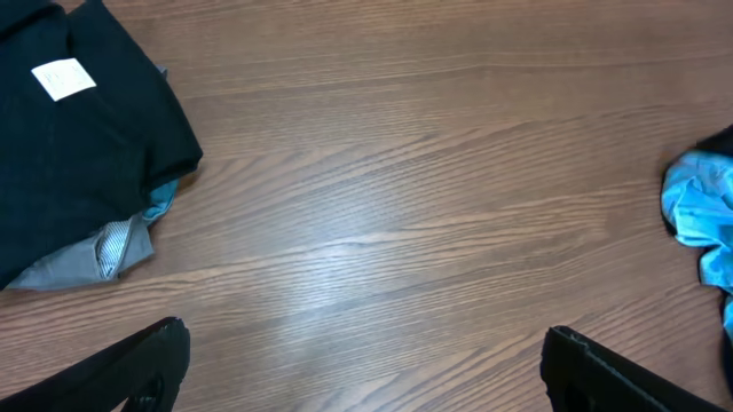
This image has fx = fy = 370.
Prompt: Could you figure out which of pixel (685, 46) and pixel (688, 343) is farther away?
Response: pixel (685, 46)

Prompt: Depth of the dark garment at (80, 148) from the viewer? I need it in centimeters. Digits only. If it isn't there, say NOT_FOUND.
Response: 29.5

